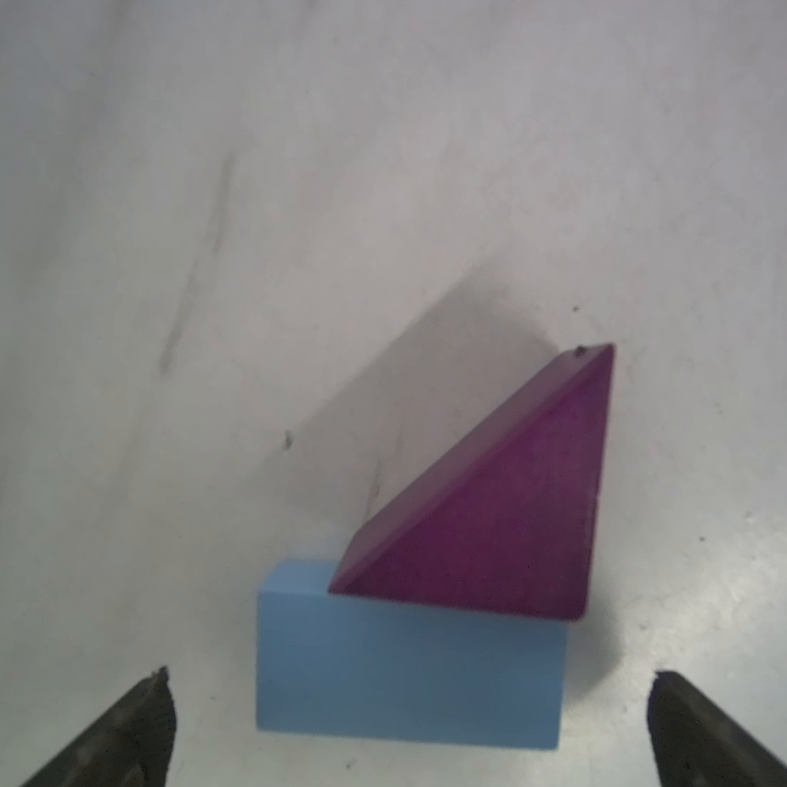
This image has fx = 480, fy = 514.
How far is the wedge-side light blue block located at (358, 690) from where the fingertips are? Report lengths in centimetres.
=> Estimated at 1.0 centimetres.
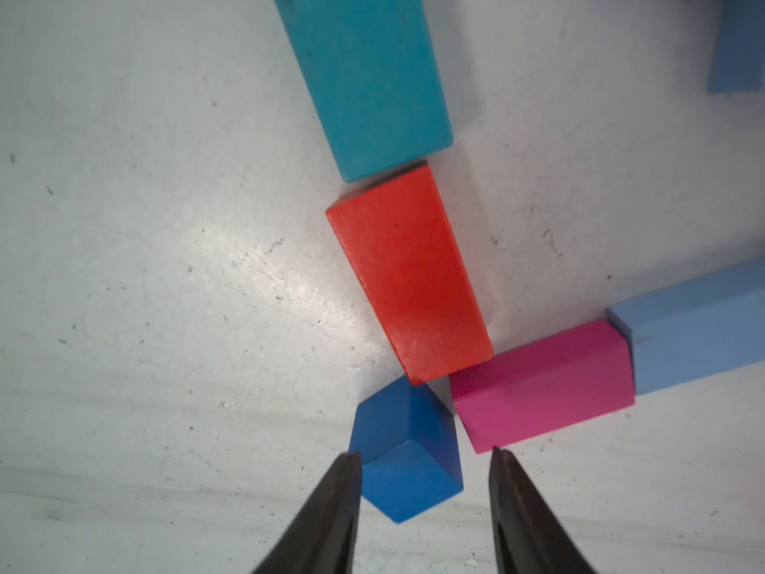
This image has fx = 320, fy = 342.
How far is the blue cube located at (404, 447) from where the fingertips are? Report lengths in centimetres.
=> Estimated at 1.0 centimetres.
